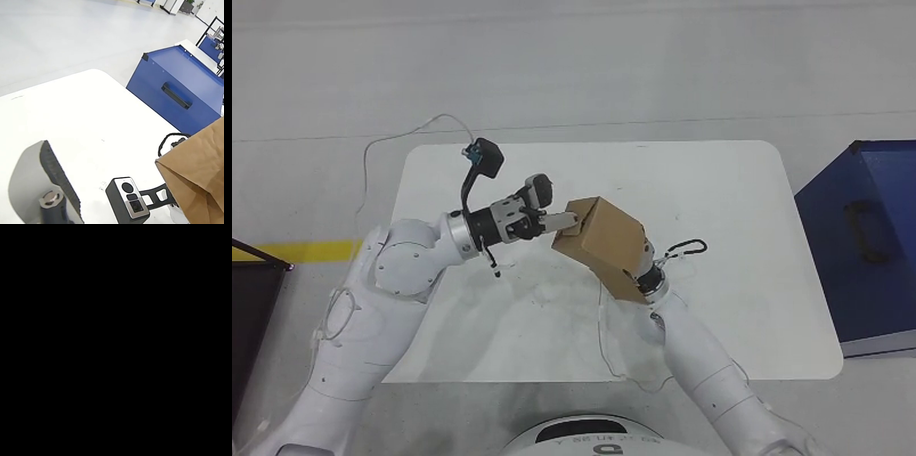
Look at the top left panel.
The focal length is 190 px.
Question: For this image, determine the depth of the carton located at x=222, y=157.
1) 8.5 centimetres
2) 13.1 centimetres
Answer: 2

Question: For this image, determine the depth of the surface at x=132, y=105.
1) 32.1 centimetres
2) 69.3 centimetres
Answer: 2

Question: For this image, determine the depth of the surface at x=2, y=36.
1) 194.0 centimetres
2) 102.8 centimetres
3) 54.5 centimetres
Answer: 1

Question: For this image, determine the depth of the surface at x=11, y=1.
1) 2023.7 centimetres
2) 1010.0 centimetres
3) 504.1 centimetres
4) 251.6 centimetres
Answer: 4

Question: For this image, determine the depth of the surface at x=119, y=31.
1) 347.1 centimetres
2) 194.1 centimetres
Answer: 1

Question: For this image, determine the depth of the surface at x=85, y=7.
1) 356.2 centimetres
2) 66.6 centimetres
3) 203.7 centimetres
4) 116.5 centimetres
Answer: 1

